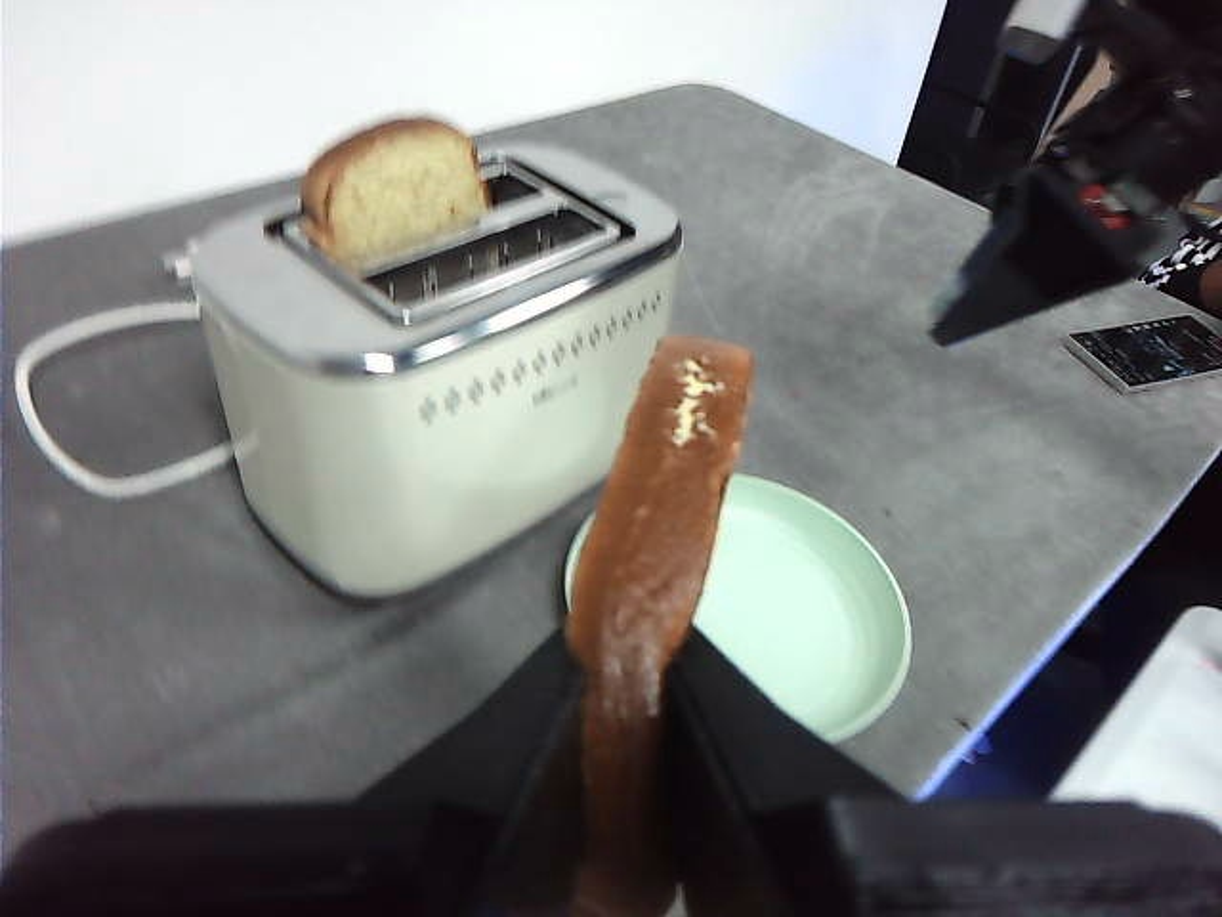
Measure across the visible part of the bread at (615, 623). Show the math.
True size ~ 1.5 cm
Endpoints: (568, 616), (687, 634)
Apparent size = sqrt((687 - 568)**2 + (634 - 616)**2) = 120 px
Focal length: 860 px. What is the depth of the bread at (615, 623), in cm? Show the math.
Distance = focal length * true size / apparent size = 860 * 1.5 / 120 = 10.8 cm
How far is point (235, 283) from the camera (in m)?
0.40
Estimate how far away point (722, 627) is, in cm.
50.0
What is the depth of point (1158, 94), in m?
0.34
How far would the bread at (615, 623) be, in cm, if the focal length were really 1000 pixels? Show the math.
Distance = focal length * true size / apparent size = 1000 * 1.5 / 120 = 12.5 cm
